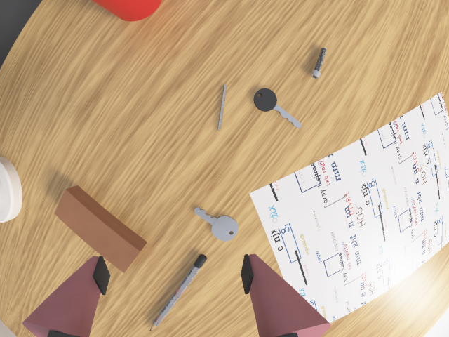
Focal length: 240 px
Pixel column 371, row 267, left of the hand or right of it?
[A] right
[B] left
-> A
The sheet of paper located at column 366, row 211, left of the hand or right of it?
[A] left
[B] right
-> B
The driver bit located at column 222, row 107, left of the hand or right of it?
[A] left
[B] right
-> B
